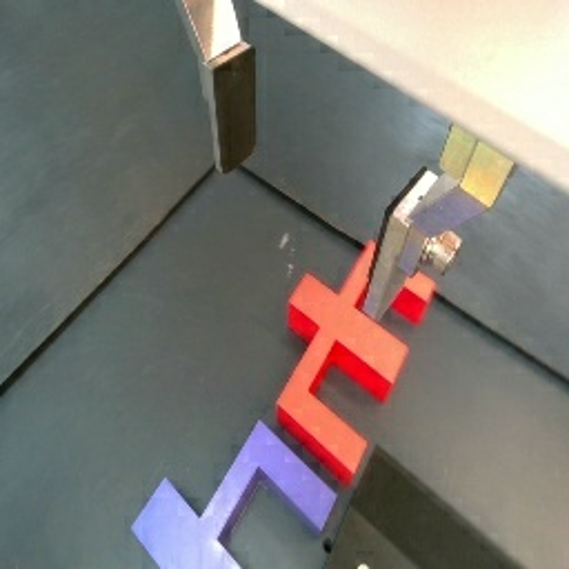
1. depth of the spot at pixel (x=332, y=21)
I need it in inches.
3 inches.
2. Work out how far the spot at pixel (x=554, y=467) is from the camera's viewpoint. I need it in inches.
11 inches.
3. Quick one: the spot at pixel (x=258, y=58) or the spot at pixel (x=416, y=358), which is farther out from the camera?
The spot at pixel (x=258, y=58).
4. Which has the lower depth value, the spot at pixel (x=554, y=334) or the spot at pixel (x=367, y=538)?
The spot at pixel (x=367, y=538).
5. Let me know the depth of the spot at pixel (x=218, y=418). I need it in inches.
11 inches.
